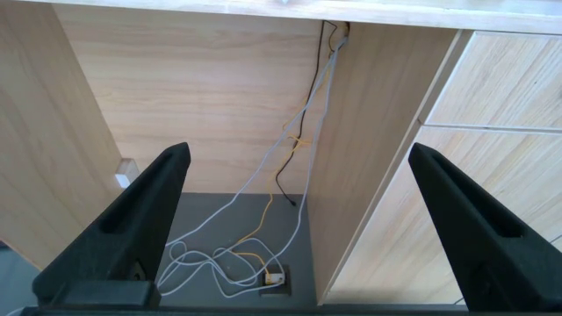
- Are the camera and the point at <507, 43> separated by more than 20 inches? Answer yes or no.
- No.
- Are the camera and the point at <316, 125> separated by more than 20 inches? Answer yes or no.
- Yes.
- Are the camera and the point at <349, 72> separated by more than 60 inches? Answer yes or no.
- No.
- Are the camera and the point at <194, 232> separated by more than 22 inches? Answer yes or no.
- Yes.
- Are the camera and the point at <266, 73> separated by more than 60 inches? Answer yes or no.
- No.
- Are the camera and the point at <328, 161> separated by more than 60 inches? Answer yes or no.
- No.
